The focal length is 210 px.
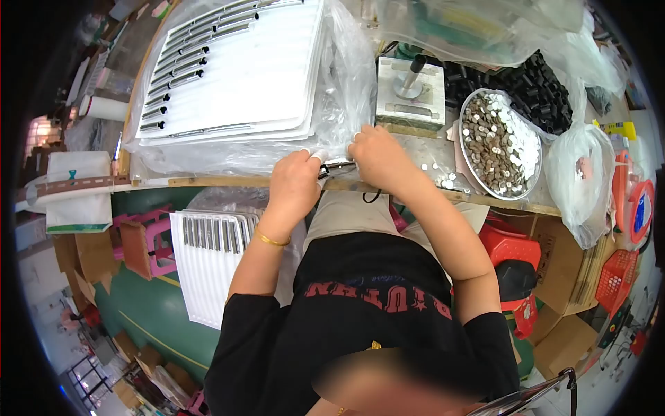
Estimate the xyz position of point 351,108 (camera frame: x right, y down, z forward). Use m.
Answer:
(0.015, -0.186, 0.331)

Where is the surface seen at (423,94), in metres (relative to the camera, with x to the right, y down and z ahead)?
(0.140, -0.213, 0.307)

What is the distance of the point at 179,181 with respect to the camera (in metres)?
0.391

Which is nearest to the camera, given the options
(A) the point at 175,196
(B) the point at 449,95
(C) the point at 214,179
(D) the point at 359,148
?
(D) the point at 359,148

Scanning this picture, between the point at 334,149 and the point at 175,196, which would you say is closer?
the point at 334,149

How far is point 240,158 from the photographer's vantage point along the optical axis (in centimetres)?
34.1

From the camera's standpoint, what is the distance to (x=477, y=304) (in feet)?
0.798

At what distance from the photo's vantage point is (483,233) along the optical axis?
582 mm

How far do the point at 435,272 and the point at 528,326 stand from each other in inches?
54.32

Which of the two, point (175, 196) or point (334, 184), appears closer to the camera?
point (334, 184)

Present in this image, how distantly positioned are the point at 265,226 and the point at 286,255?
0.468 m

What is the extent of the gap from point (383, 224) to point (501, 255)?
0.440 meters

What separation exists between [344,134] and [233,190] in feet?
1.604

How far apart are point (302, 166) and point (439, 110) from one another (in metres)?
0.251

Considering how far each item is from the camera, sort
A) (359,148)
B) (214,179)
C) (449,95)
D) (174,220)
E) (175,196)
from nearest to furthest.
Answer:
(359,148), (449,95), (214,179), (174,220), (175,196)

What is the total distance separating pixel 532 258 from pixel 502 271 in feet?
0.603

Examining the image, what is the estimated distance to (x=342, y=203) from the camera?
0.509 meters

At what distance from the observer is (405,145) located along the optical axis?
1.213 feet

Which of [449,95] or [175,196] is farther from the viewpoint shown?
[175,196]

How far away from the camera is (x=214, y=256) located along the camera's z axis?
556 millimetres

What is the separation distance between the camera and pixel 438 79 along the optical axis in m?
0.297

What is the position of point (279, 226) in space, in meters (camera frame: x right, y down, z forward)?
(-0.089, 0.012, 0.293)

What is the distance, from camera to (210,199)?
64.3 cm
